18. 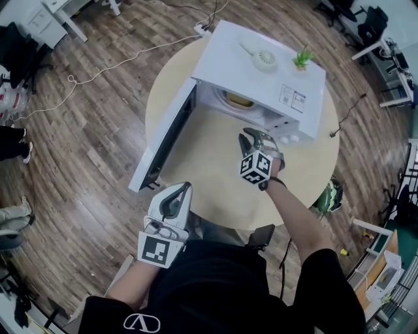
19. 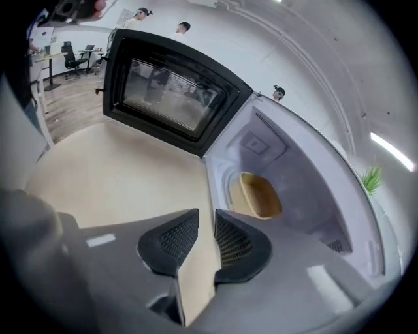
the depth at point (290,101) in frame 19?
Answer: The depth is 6.1 feet.
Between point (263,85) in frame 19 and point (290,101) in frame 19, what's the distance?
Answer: It comes to 2.7 feet.
